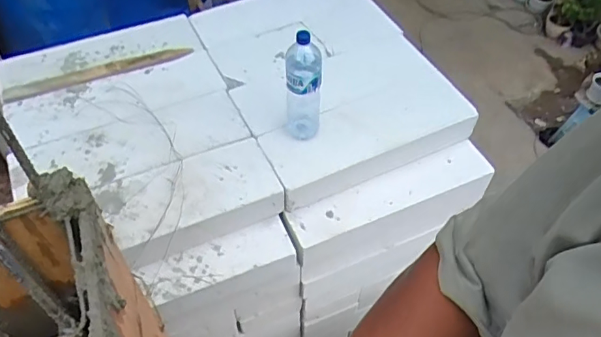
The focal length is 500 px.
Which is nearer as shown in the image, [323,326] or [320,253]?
[320,253]

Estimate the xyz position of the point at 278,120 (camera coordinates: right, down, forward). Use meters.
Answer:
(-0.057, -0.122, 1.279)

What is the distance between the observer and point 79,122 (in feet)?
4.372

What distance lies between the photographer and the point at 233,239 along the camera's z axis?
122.5 cm

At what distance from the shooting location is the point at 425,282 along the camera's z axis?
0.404m

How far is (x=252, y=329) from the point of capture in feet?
4.815

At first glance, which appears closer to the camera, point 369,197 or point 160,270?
point 160,270

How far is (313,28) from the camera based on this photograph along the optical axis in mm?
1538

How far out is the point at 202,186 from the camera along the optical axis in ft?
3.974

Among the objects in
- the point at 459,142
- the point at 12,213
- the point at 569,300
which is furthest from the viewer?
the point at 459,142

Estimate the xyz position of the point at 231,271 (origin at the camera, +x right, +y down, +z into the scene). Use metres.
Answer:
(-0.162, 0.241, 1.173)

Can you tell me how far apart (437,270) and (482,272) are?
0.040 metres

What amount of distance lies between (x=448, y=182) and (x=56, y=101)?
109.0cm

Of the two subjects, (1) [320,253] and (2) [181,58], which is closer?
(1) [320,253]

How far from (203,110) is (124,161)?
0.239 meters

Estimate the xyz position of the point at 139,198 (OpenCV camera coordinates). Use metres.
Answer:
(-0.379, 0.071, 1.179)

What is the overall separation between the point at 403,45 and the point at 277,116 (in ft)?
1.550

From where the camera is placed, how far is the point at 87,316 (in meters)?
0.461

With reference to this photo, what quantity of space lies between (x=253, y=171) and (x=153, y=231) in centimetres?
27.3

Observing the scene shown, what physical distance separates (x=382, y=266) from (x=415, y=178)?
1.024ft

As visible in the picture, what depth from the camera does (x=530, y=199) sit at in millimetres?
330

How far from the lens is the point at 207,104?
1.360 m

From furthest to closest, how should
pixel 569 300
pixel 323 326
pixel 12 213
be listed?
pixel 323 326 > pixel 12 213 > pixel 569 300
